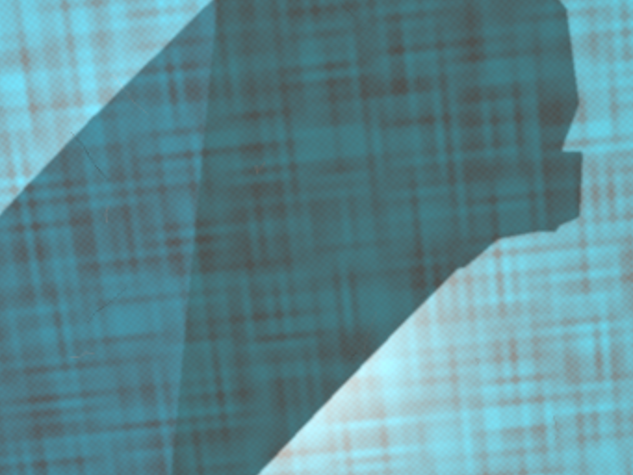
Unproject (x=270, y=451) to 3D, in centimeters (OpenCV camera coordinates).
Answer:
(-1.2, 5.6, 23.6)

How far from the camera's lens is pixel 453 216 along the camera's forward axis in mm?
227

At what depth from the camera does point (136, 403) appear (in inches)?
9.25

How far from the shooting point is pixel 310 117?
22.5 centimetres

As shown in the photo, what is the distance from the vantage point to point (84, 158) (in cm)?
22.7

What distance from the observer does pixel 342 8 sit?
0.221 meters

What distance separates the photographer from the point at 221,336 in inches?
9.14

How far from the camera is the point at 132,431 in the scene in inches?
9.29

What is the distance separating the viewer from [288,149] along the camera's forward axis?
22.6cm

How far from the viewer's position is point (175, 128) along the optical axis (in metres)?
0.225
